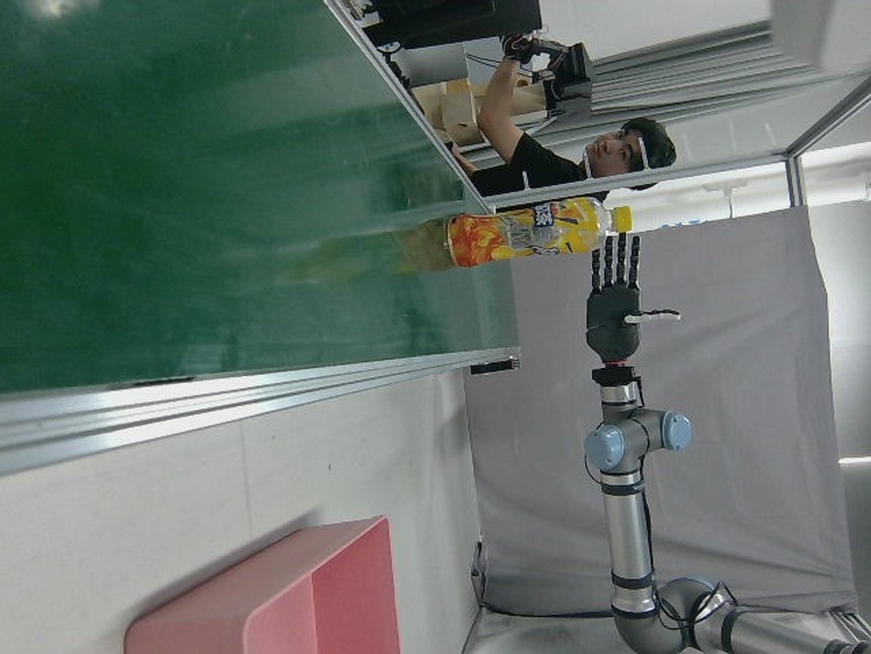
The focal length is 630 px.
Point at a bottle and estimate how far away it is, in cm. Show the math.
Position in the image: (485, 239)
Edges: (536, 205), (542, 254)
Span in pixels = sqrt((542 - 536)**2 + (254 - 205)**2) = 49 px
Actual span ~ 6.3 cm
Depth = focal length * actual span / span in pixels = 630 * 6.3 / 49 = 81.0 cm
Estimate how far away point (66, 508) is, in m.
0.43
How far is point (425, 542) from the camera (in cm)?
126.5
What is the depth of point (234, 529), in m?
0.62
